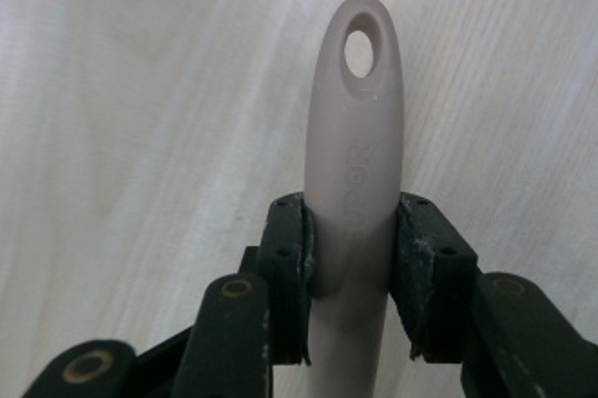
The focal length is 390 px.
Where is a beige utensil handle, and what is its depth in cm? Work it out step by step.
Position in the image: (354, 132)
Edge pixels: (304, 203), (393, 208)
Size in pixels = √((393 − 304)² + (208 − 203)²) = 89 px
Real size ≈ 2.1 cm
Distance from the camera = focal length × real size / size in pixels = 390 × 2.1 / 89 = 9.2 cm
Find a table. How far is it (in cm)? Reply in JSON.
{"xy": [69, 161], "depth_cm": 14.0}
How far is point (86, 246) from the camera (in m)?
0.142
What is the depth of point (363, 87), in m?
0.086
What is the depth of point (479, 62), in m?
0.124
